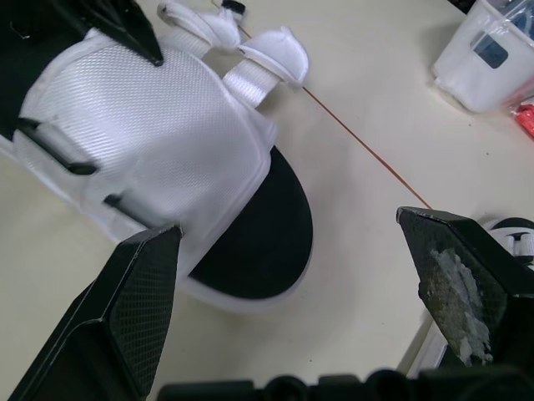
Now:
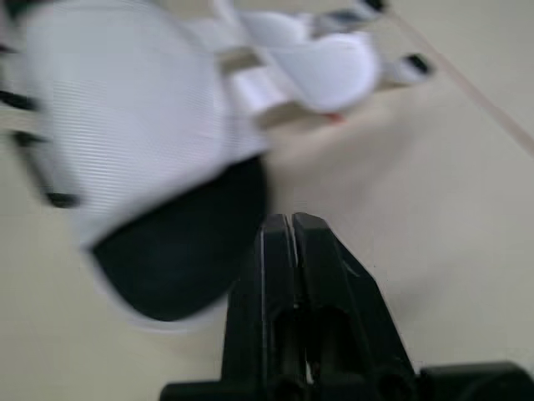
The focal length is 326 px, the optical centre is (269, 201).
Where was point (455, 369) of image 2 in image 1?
on the gripper
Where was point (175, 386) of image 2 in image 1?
on the gripper
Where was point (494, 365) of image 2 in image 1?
on the gripper
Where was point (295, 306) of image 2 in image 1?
on the gripper
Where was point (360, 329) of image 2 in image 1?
on the gripper
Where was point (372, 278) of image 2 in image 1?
on the gripper
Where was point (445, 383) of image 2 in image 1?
on the gripper
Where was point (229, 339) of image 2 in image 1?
on the gripper
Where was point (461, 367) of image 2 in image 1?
on the gripper
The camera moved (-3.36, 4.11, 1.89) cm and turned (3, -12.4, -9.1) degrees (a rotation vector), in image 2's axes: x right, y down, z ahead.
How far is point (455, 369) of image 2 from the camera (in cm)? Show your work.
Same point in image 1: it moves with the camera, so can't triangulate
Depth ≈ 5.3 cm
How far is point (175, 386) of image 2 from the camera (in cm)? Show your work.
Same point in image 1: it moves with the camera, so can't triangulate
Depth ≈ 5.5 cm
